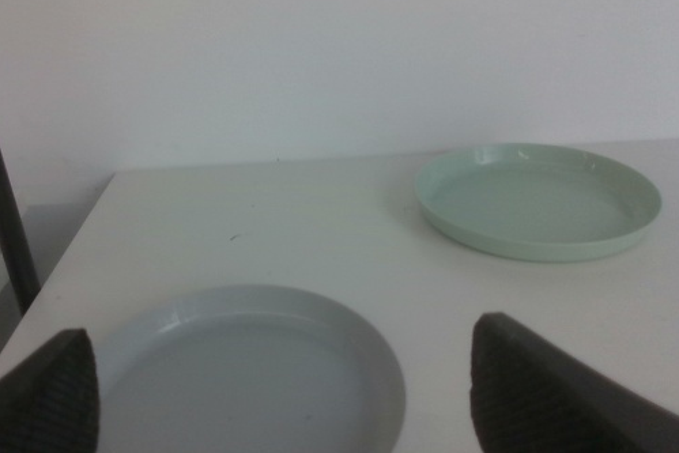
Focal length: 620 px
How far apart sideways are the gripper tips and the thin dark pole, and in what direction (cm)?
left by 20.0

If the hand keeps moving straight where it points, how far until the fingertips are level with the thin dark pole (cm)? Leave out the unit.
33.5

